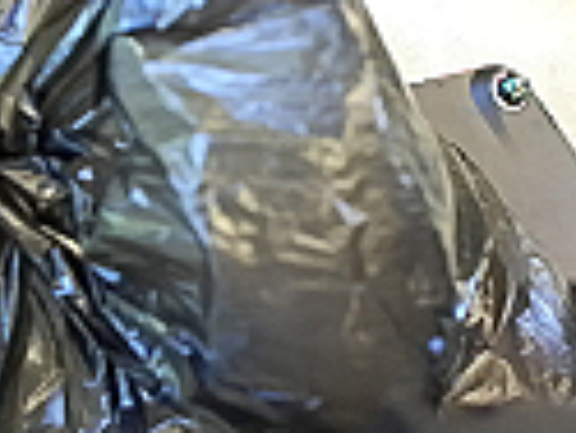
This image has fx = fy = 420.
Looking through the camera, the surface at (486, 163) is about 536 millimetres away.
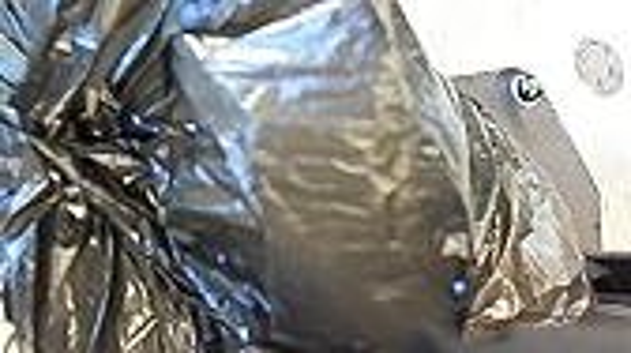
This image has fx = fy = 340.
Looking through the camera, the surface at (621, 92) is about 971 millimetres away.
